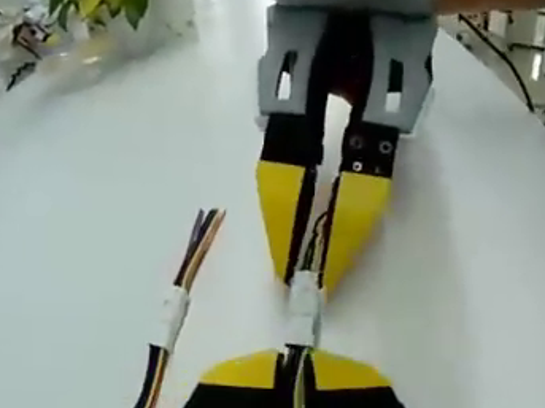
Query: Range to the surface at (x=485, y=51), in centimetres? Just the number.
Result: 225.1
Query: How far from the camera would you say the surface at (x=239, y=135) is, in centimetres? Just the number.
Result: 27.6
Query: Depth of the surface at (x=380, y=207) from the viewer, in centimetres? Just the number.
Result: 12.6
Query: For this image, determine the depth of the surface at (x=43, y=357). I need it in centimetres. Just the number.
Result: 14.6
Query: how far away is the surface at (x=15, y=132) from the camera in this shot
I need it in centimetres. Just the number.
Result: 44.3
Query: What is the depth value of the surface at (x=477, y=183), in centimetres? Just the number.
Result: 19.1
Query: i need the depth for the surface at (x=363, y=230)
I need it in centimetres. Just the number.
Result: 12.8
